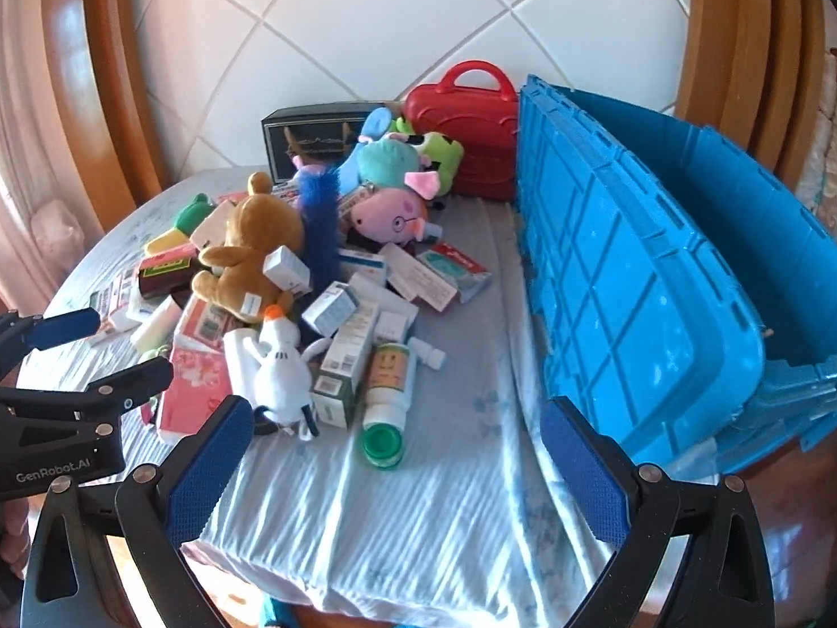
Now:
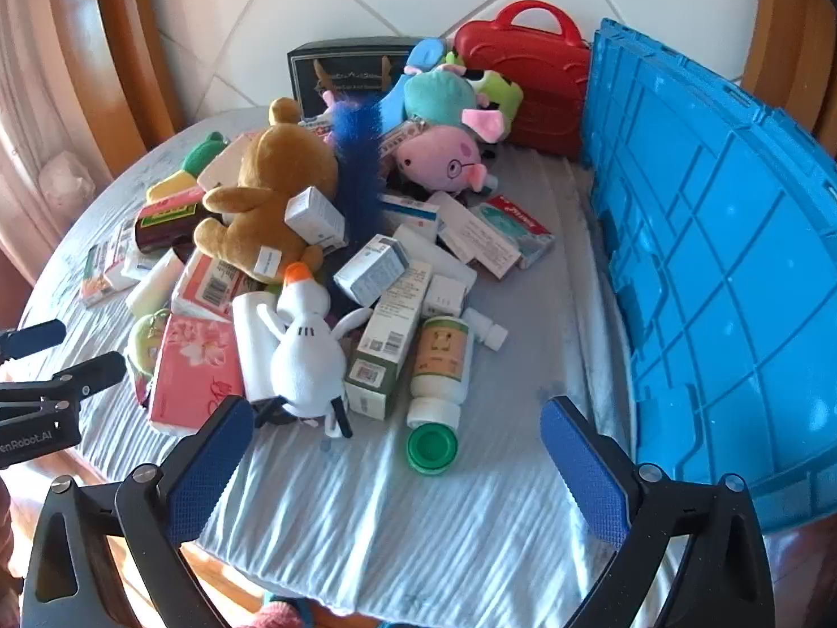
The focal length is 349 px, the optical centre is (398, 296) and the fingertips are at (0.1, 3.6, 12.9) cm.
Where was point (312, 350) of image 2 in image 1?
[286, 369]
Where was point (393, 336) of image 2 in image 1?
[347, 357]
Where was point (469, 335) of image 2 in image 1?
[410, 357]
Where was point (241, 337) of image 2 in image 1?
[231, 364]
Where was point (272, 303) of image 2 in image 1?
[255, 337]
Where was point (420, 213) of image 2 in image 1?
[370, 262]
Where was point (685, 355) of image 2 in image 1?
[573, 353]
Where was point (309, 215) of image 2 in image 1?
[282, 267]
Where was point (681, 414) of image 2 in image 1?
[574, 399]
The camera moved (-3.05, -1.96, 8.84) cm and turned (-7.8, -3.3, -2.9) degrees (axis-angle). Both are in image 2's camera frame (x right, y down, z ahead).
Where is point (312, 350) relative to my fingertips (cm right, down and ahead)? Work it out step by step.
Match in image 1: (286, 369)
Lens distortion: too large to triangulate
Depth by eye ≈ 25.8 cm
Right of the camera ≈ -6.5 cm
Down from the camera ≈ 4.1 cm
Offset = (right, down, depth) - fingertips = (-6.5, 4.1, 25.8) - (0.1, 3.6, 12.9) = (-6.6, 0.5, 12.9) cm
Between the fingers? no
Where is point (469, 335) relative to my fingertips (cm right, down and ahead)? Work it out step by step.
Match in image 1: (410, 357)
Lens distortion: small
With the camera's turn undone = (410, 357) rotated by (7.8, 3.3, 2.9) degrees = (428, 310)
Parallax in x = 428 - 469 = -41 px
Pixels from centre = 428 - 398 = 30 px
Depth = (focal length * move right - pixels from centre * move ahead) / parallax = (349 * (-3.05) - 30 * 8.84) / (-41) = (-1064.45 - 265.2) / (-41) = -1329.65 / (-41) = 32.4 cm
Right of the camera ≈ 6.7 cm
Down from the camera ≈ 3.7 cm
Offset = (right, down, depth) - fingertips = (6.7, 3.7, 32.4) - (0.1, 3.6, 12.9) = (6.6, 0.1, 19.5) cm
Between the fingers? no
